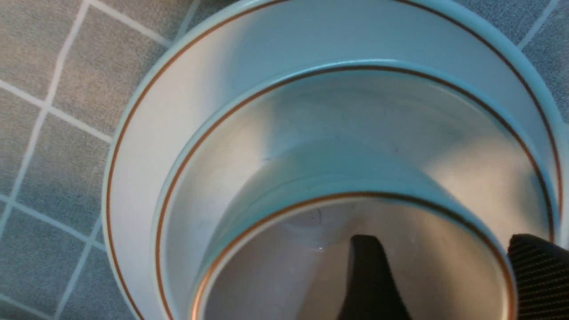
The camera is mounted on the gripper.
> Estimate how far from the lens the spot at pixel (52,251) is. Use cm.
17.4 cm
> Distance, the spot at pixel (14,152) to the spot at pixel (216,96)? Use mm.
91 mm
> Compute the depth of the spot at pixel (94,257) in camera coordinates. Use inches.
6.8 in
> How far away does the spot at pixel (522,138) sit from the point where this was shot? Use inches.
5.5 in
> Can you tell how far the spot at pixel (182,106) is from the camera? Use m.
0.139 m
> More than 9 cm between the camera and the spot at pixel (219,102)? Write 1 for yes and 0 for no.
1
